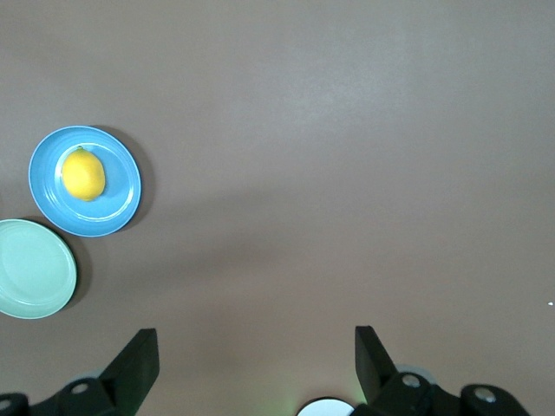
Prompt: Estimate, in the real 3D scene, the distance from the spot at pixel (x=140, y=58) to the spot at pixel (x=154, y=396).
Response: Roughly 667 millimetres.

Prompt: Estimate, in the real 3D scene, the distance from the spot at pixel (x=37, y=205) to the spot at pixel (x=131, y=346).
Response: Roughly 631 millimetres.

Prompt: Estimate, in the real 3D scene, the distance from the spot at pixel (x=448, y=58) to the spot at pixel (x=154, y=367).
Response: Roughly 624 millimetres.

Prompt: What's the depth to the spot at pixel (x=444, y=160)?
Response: Roughly 594 millimetres.

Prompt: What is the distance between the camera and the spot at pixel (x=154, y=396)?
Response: Roughly 703 millimetres.

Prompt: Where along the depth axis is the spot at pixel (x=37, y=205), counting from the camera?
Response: Roughly 620 millimetres.

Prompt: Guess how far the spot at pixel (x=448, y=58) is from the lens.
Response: Roughly 558 millimetres.

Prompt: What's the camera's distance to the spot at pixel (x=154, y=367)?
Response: Roughly 146 millimetres.

